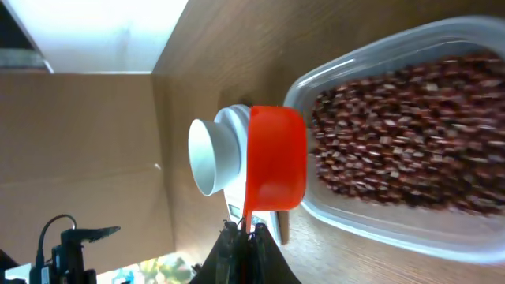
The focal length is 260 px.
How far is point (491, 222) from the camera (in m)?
0.129
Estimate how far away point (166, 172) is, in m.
1.106
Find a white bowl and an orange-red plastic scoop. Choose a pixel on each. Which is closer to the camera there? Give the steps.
White bowl: at (213, 144), depth ~ 35.2 cm
Orange-red plastic scoop: at (276, 182), depth ~ 10.3 cm
Compare the depths: 10.3 < 35.2
Answer: orange-red plastic scoop
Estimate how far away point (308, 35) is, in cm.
28.9
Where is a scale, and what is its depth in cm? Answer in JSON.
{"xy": [233, 115], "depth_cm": 38.8}
